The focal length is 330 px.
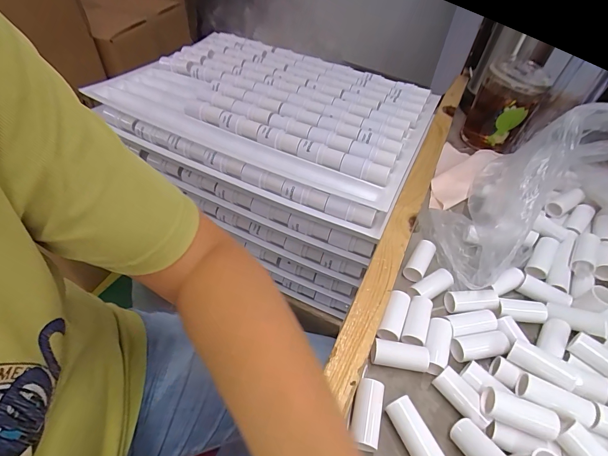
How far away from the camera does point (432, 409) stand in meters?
0.27

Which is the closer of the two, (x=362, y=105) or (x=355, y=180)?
(x=355, y=180)

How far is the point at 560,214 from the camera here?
1.326ft

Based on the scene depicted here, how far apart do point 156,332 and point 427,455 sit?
32.0cm

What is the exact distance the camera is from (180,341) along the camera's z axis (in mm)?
399

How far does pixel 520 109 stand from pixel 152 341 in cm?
57.4

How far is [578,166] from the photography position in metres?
0.40

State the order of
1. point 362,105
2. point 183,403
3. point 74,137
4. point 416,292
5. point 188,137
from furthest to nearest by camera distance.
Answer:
1. point 362,105
2. point 188,137
3. point 183,403
4. point 416,292
5. point 74,137

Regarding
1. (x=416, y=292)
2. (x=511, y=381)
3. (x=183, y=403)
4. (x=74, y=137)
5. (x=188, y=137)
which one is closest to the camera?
(x=74, y=137)

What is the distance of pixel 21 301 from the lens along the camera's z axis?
0.19 metres

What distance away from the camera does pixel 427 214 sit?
397mm

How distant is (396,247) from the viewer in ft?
1.15

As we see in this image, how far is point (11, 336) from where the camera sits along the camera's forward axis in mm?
187

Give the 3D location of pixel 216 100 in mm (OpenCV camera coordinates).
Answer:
(-121, -177, 457)

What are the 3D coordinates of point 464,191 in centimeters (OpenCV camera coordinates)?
(21.7, -5.0, 44.8)

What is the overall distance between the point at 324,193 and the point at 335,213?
0.03 m

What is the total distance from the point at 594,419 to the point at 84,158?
15.27 inches

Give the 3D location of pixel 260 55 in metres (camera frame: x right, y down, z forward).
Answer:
(-0.075, -0.297, 0.569)

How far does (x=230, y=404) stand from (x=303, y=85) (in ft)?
1.48

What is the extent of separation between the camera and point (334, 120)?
447mm

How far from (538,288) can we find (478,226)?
0.277 feet

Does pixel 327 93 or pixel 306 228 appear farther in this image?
pixel 327 93

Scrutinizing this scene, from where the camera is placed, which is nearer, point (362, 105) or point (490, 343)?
point (490, 343)
